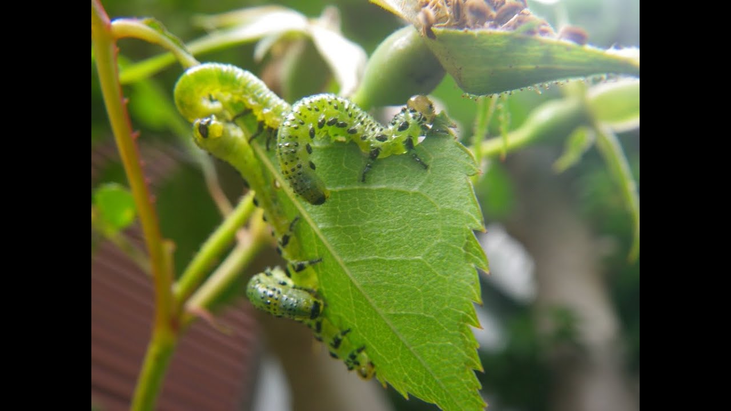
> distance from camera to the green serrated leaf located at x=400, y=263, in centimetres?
Around 5.2cm.
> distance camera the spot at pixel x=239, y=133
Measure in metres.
Its depth is about 0.060m.
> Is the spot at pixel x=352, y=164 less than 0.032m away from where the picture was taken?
No
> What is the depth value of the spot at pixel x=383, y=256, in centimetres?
I'd say 5.3cm.
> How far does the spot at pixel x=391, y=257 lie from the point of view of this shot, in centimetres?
Around 5.3cm.
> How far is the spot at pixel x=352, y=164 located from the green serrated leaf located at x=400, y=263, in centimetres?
Roughly 0.8cm in a straight line.
